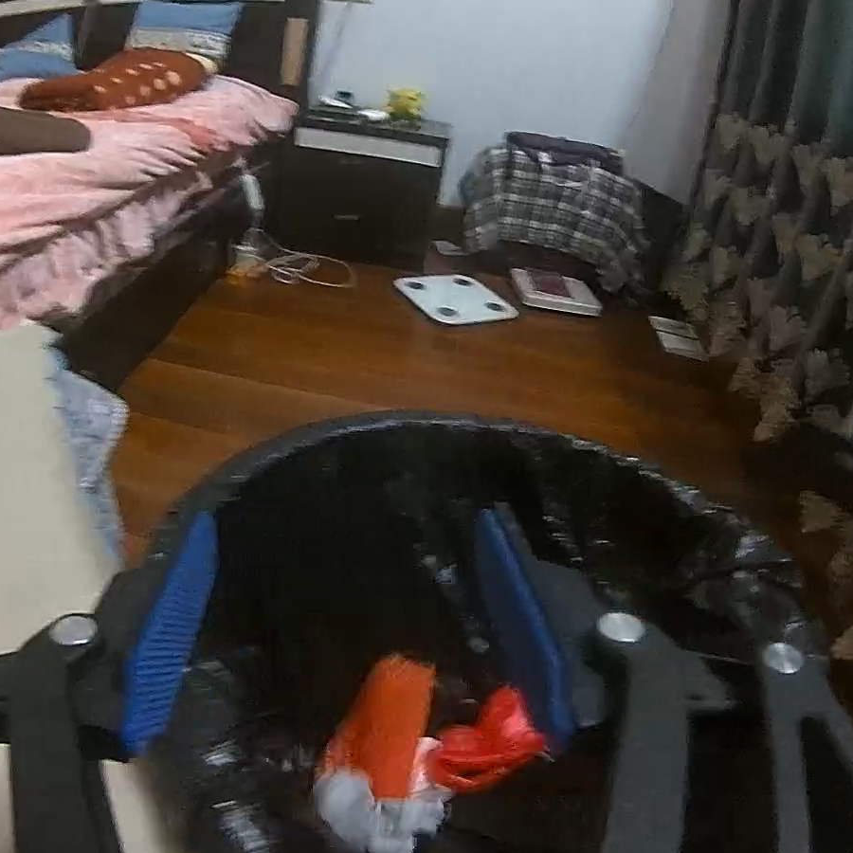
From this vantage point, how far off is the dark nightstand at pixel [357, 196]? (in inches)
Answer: 70.8 in
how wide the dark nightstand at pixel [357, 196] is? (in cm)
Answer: 50.6 cm
